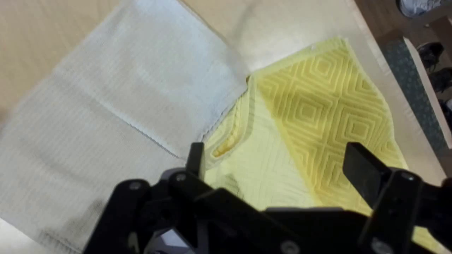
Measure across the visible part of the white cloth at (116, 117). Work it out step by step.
Actual span ≈ 35.2 cm
Edges: (10, 223), (208, 28)
Span in pixels = √((208 - 10)² + (223 - 28)²) = 278 px
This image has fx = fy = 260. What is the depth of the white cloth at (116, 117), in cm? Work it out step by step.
Depth = focal length · actual span / span in pixels = 260 · 35.2 / 278 = 32.9 cm
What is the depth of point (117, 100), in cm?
34.4
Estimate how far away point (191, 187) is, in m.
0.107
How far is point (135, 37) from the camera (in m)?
0.353
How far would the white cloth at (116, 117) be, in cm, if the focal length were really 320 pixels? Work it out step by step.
Depth = focal length · actual span / span in pixels = 320 · 35.2 / 278 = 40.5 cm
